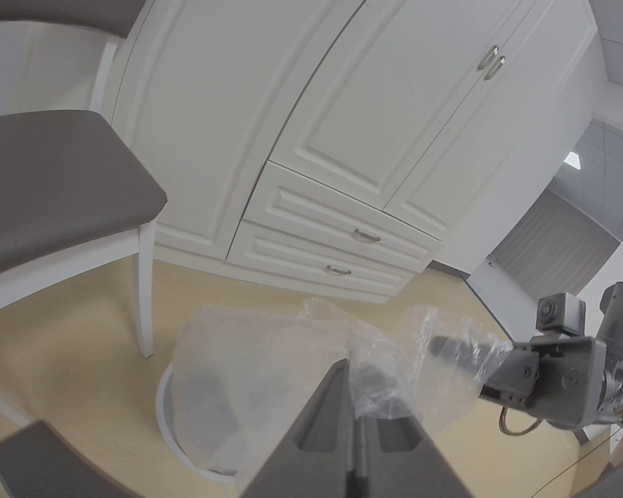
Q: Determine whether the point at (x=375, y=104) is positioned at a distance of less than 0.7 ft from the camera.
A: no
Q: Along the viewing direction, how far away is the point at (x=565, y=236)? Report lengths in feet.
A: 11.9 ft
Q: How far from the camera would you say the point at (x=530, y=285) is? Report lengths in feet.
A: 14.0 ft
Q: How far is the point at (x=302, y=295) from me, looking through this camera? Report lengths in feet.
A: 3.0 ft
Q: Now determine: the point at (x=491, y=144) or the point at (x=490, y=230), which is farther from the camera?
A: the point at (x=490, y=230)
